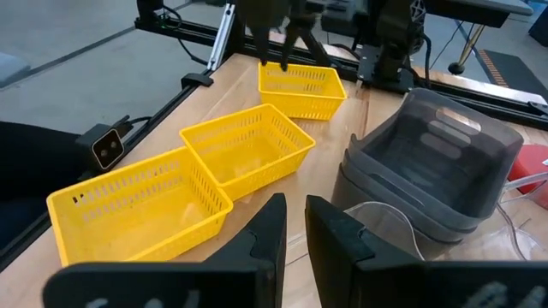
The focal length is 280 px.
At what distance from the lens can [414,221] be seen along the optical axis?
260mm

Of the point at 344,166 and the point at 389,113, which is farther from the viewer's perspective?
the point at 389,113

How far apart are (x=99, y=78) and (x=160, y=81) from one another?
0.456m

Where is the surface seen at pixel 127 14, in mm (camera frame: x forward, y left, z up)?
(3067, 1624, 1574)

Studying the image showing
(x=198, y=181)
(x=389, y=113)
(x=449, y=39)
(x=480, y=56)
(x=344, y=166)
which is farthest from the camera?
(x=480, y=56)

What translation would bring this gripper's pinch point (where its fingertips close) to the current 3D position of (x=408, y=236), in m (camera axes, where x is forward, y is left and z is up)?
(0.147, -0.114, -0.056)

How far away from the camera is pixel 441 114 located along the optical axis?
384mm

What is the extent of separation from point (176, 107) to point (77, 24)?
10.280 ft

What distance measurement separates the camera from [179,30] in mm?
728

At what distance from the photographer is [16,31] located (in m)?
2.531

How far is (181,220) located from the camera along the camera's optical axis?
33.5 cm

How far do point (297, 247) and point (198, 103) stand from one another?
0.332 metres

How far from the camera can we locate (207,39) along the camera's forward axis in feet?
2.323

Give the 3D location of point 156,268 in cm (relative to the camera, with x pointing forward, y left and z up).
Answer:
(3.6, 1.5, -1.4)

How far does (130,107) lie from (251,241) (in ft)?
7.003

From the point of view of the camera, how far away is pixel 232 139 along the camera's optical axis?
1.423ft

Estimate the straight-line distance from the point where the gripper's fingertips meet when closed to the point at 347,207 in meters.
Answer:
0.234

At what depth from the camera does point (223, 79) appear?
1.965 feet

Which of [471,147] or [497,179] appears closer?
[497,179]

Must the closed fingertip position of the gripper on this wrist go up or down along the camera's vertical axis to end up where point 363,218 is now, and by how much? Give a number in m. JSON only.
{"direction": "down", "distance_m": 0.041}

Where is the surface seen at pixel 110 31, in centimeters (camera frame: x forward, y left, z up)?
(273.9, 161.2, 124.4)

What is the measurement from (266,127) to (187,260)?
0.780 feet

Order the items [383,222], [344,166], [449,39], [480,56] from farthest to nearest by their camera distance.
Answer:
1. [480,56]
2. [449,39]
3. [344,166]
4. [383,222]

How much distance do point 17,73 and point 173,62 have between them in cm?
111.1

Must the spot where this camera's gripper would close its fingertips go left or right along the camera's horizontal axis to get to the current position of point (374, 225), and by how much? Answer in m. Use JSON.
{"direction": "right", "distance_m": 0.089}

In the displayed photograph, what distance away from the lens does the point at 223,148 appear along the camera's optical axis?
0.428 m
